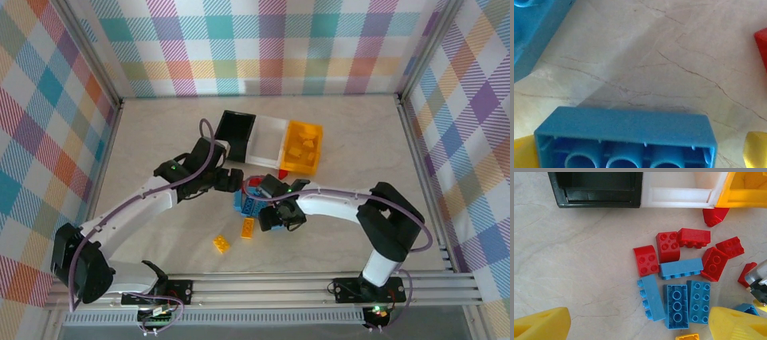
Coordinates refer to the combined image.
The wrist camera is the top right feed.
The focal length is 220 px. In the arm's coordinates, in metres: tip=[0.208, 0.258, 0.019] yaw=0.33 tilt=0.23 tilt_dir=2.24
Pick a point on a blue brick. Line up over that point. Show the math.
Blue brick: pixel (625, 147)
Spot straight below the gripper: (646, 144)
Offset right in the image ≈ -0.006 m
Offset up in the image ≈ 0.007 m
Image right, in the arm's axes = (cos(yaw), sin(yaw)) = (cos(0.33), sin(0.33)) = (0.946, 0.324)
Image up, in the arm's axes = (-sin(yaw), cos(yaw)) = (-0.324, 0.946)
Move = offset right * image right + offset up * image up = -0.006 * (0.946, 0.324) + 0.007 * (-0.324, 0.946) = (-0.008, 0.005) m
New position = tip + move = (0.208, 0.258) + (-0.008, 0.005) = (0.200, 0.263) m
Distance to move = sqrt((-0.008)^2 + 0.005^2) = 0.009 m
Lined up to begin with (within 0.02 m)? 0.009 < 0.02, so yes
